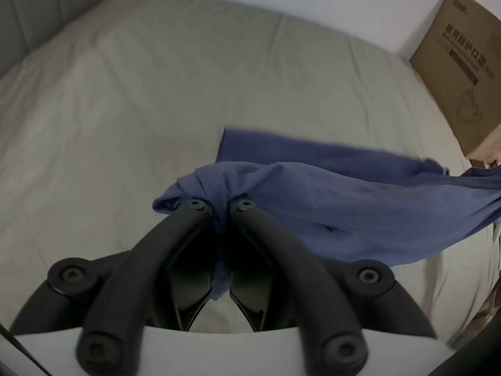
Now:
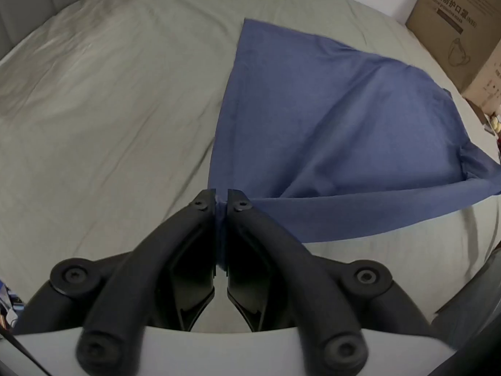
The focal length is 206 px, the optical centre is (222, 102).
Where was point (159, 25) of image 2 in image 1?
[77, 138]
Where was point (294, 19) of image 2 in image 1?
[270, 104]
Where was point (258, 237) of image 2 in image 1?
on the gripper
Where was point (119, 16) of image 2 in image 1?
[42, 111]
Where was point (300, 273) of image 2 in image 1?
on the gripper
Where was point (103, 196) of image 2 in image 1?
out of view
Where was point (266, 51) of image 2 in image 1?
hidden
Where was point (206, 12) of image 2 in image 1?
[141, 108]
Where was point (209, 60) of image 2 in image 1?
[125, 221]
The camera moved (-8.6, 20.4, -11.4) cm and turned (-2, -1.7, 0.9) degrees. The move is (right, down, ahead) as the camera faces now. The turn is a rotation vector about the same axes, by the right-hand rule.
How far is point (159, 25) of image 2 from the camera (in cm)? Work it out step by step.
In image 1: (77, 138)
Lens distortion: too large to triangulate
Estimated depth ≈ 38.4 cm
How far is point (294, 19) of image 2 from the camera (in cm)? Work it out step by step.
In image 1: (270, 104)
Lens distortion: too large to triangulate
Estimated depth ≈ 48.1 cm
